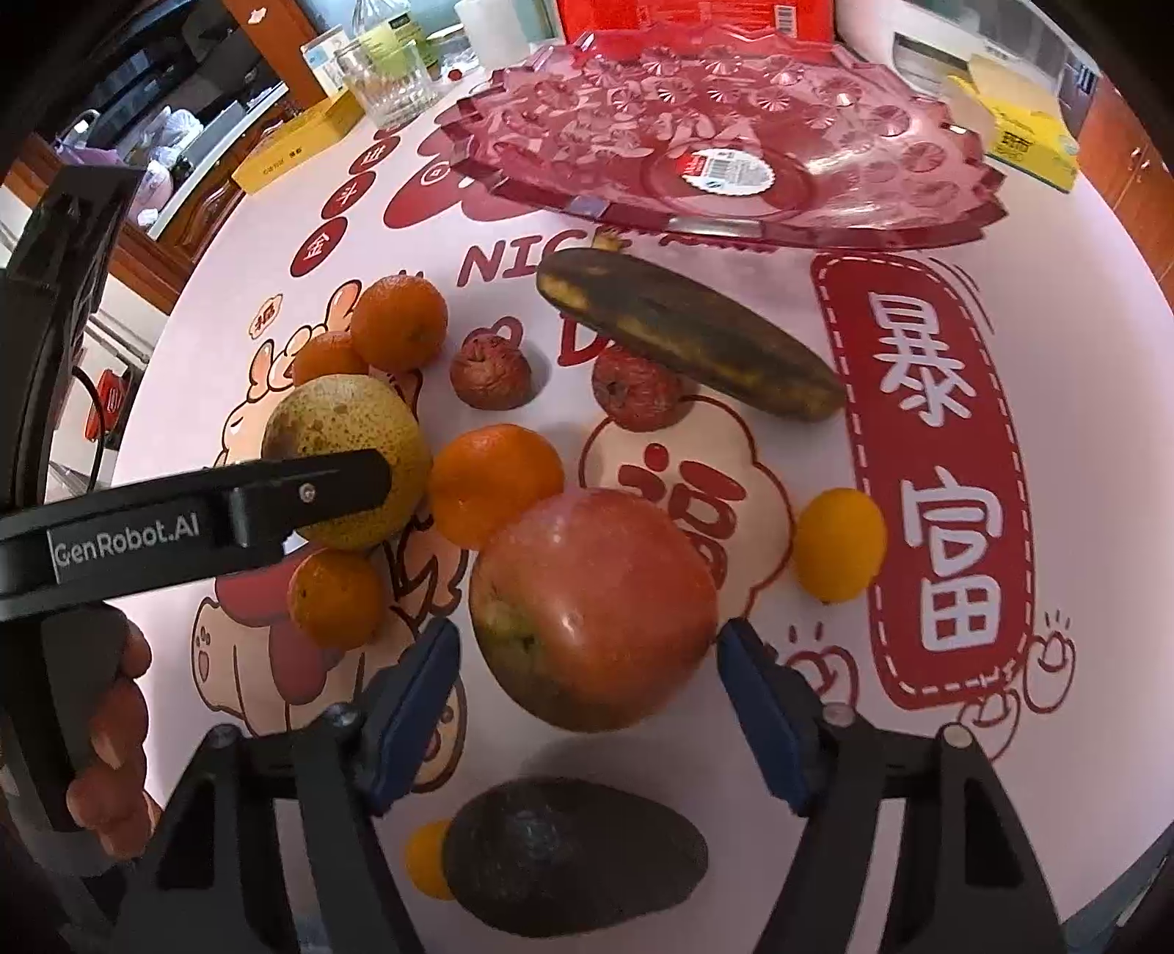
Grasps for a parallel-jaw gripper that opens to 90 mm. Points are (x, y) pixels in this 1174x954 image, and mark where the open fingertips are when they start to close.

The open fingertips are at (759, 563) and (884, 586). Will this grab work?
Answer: Yes

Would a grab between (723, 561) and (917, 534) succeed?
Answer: Yes

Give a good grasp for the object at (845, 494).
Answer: [[759, 553], [892, 548]]

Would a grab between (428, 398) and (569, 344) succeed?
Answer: No

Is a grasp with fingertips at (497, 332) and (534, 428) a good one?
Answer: No

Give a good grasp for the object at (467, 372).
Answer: [[467, 334], [489, 462]]

